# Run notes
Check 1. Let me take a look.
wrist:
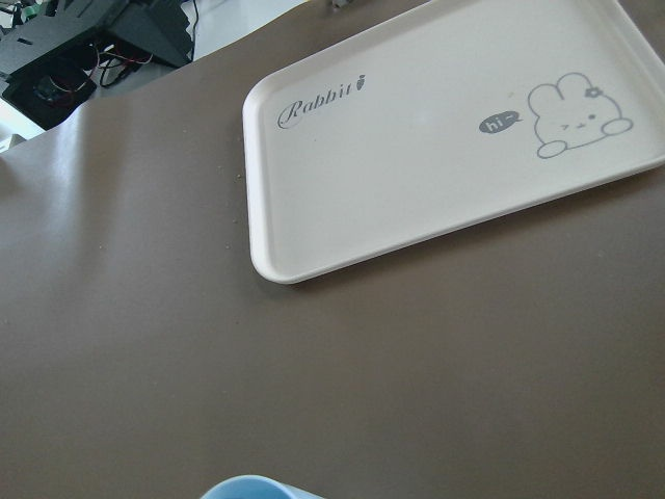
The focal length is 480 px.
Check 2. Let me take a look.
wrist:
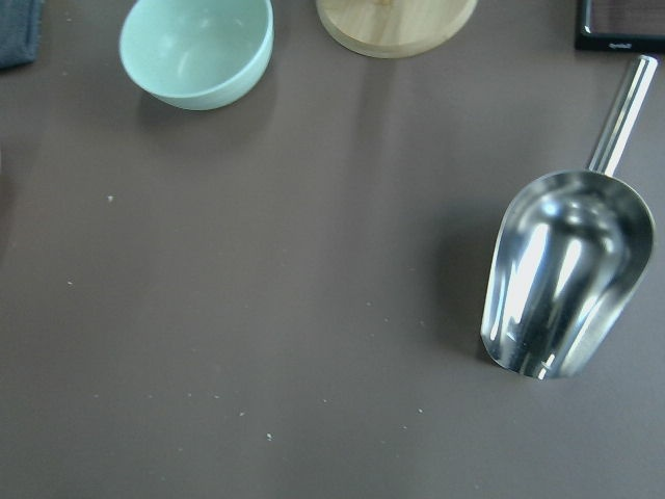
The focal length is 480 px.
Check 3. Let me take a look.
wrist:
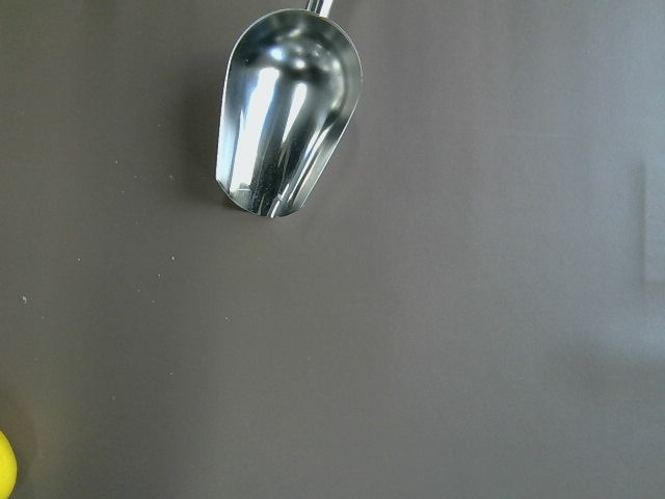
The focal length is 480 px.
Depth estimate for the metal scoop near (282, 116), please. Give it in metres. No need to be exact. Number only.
0.36
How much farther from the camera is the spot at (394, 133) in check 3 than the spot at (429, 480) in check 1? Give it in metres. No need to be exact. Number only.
0.11
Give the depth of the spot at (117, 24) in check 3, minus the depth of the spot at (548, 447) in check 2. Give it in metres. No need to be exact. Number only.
0.06
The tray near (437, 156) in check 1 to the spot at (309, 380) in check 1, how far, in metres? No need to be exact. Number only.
0.19
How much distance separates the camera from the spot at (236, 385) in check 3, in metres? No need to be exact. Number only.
0.36
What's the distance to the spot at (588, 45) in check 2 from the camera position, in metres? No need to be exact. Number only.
0.39
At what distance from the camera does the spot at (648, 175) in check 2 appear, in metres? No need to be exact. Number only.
0.36
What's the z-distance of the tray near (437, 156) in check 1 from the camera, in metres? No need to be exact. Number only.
0.36
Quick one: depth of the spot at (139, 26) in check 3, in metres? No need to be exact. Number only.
0.38
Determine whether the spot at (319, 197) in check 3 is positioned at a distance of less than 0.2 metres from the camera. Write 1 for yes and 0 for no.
0
